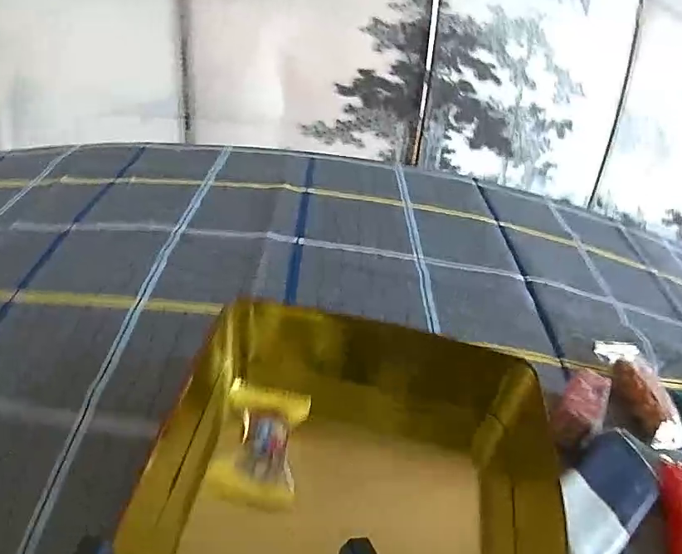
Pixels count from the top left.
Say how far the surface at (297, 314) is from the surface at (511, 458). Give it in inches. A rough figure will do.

6 in

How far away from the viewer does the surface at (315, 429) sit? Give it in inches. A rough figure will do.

11 in

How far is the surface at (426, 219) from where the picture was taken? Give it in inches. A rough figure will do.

20 in

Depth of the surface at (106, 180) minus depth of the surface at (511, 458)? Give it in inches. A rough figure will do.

10 in

